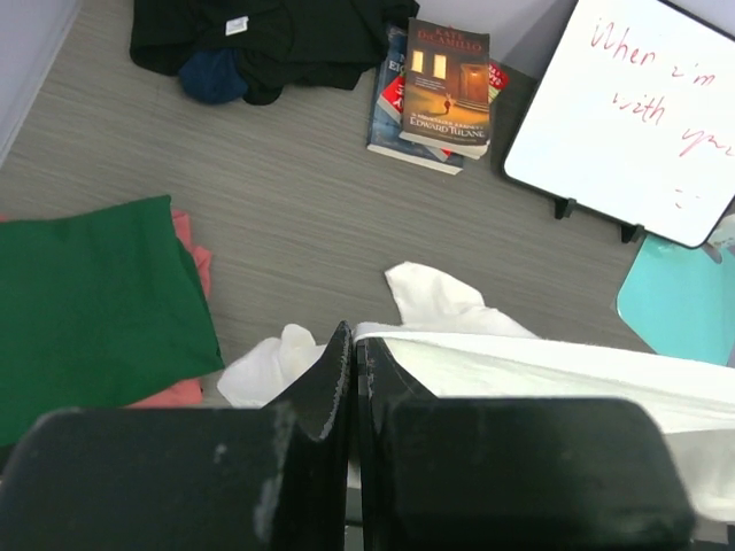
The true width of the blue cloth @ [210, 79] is 68 millimeters.
